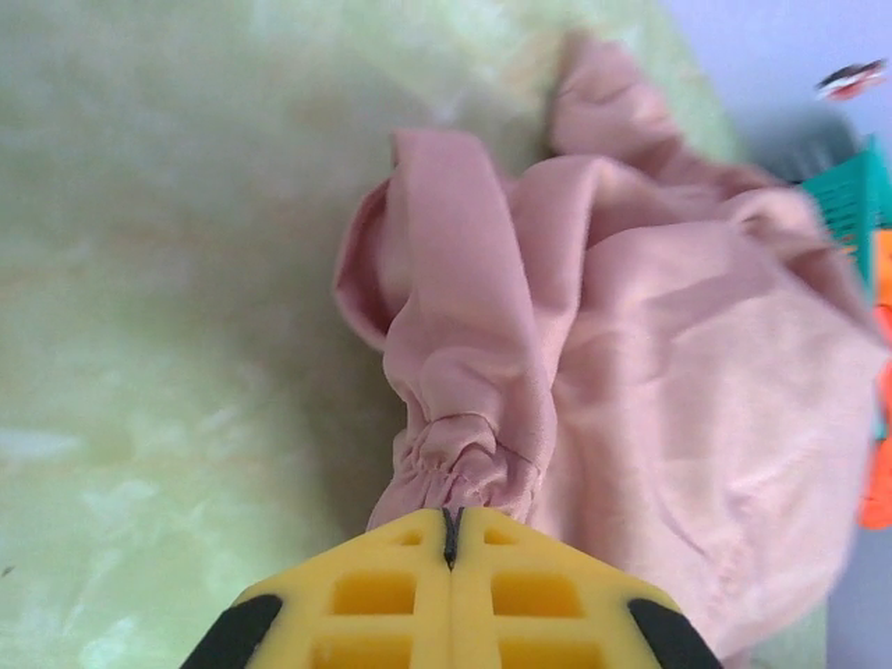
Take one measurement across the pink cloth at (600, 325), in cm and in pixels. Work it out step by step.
Real size ≈ 19.2 cm
Opposite edges: (348, 231), (872, 427)
Apparent size = √((872 - 348)² + (427 - 231)²) = 559 px
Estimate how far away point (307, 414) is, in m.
0.198
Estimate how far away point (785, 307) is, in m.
0.171
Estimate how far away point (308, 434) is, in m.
0.198
